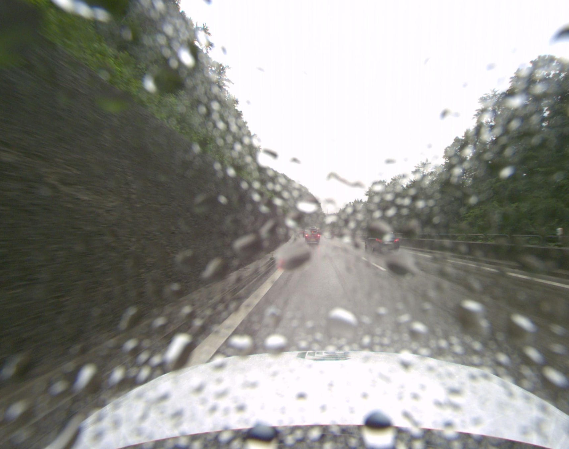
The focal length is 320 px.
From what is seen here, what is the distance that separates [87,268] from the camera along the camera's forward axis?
184 inches

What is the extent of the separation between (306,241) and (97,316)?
32.0 meters

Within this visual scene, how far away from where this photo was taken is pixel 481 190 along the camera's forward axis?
33.6 meters

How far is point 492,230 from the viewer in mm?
22676

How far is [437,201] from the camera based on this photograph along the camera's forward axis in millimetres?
54505

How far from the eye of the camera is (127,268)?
5.48 meters

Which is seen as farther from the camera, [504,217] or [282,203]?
[282,203]

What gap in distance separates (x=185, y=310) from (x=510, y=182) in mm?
29034

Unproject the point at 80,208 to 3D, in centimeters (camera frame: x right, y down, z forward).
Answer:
(-283, -21, 490)

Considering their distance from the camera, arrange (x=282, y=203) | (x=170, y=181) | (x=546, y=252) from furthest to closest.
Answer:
(x=282, y=203)
(x=546, y=252)
(x=170, y=181)

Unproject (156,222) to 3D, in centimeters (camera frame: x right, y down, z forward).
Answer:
(-257, -4, 694)

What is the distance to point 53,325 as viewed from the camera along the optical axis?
3882 millimetres

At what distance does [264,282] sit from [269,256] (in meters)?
8.00

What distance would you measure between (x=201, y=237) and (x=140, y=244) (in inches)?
120

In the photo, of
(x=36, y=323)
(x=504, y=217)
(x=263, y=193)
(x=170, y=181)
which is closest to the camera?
(x=36, y=323)

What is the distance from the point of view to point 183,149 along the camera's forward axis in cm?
1002

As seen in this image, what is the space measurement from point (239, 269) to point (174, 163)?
4639 mm

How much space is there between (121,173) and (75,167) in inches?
47.0

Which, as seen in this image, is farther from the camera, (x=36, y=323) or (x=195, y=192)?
(x=195, y=192)

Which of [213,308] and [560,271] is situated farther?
[560,271]

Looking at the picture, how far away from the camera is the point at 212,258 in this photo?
9452mm

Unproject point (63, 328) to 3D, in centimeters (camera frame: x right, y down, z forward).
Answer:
(-258, 122, 411)

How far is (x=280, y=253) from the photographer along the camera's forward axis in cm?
2003
